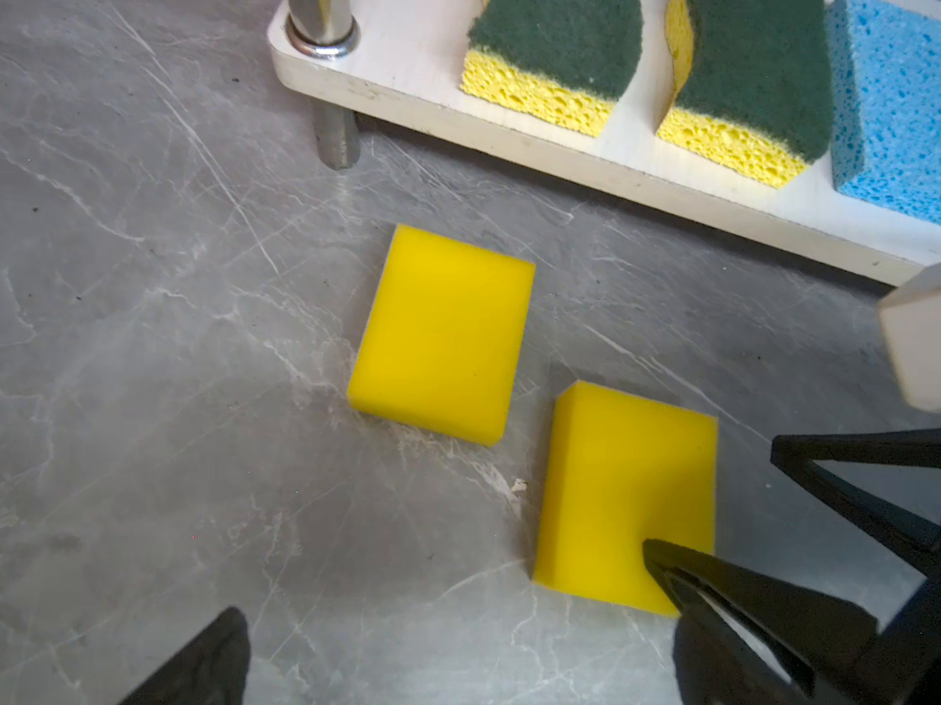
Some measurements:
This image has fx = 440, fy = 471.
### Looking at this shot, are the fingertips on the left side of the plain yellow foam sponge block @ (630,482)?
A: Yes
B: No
A

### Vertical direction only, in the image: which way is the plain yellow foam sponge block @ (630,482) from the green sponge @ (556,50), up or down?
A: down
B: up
A

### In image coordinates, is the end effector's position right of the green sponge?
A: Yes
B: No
B

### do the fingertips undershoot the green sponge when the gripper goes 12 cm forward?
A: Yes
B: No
A

